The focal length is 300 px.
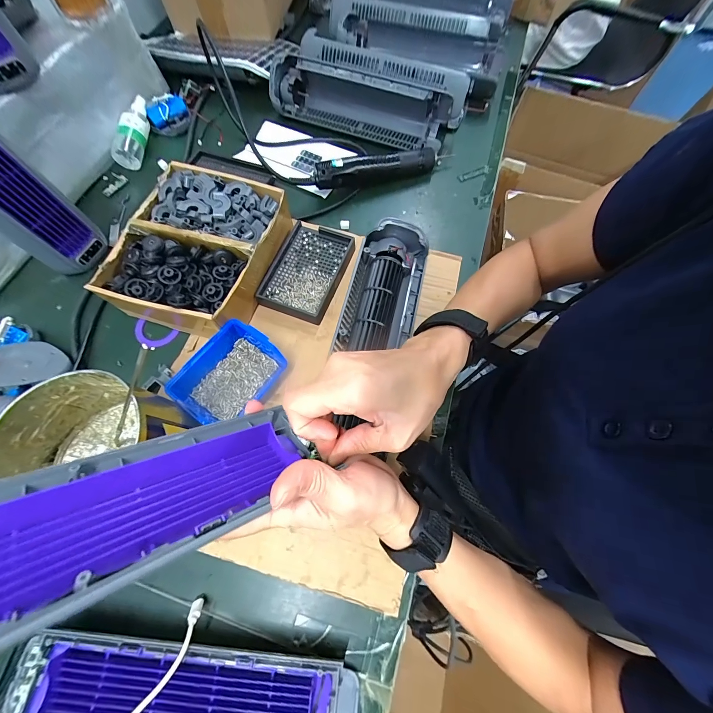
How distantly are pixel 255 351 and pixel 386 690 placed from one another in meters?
0.353

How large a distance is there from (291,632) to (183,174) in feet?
1.766

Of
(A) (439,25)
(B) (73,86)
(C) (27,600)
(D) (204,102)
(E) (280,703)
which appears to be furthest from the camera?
(A) (439,25)

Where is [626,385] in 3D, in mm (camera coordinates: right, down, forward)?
(172, 19, 192)

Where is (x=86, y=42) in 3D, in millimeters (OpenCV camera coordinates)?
(-399, -464, 445)

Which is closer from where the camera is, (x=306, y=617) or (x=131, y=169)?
(x=306, y=617)

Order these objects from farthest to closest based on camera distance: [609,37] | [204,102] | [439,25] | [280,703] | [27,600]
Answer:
[609,37], [439,25], [204,102], [280,703], [27,600]

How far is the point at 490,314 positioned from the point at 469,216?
0.843ft

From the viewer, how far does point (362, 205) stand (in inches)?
18.90

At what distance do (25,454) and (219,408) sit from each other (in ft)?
0.506

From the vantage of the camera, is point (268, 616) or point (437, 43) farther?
point (437, 43)

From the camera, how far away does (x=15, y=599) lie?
0.126 m

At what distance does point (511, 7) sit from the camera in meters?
0.704

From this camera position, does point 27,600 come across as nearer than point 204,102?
Yes

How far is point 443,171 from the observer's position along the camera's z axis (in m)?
0.509

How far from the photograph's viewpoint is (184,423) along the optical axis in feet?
0.982

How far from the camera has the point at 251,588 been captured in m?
0.297

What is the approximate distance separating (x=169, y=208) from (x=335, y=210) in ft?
0.743

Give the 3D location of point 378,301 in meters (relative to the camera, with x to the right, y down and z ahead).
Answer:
(0.026, -0.065, 0.355)

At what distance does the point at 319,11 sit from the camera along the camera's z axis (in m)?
0.703

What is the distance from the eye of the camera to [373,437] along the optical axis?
0.214 meters

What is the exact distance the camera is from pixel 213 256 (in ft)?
1.203

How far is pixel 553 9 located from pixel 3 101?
1128mm
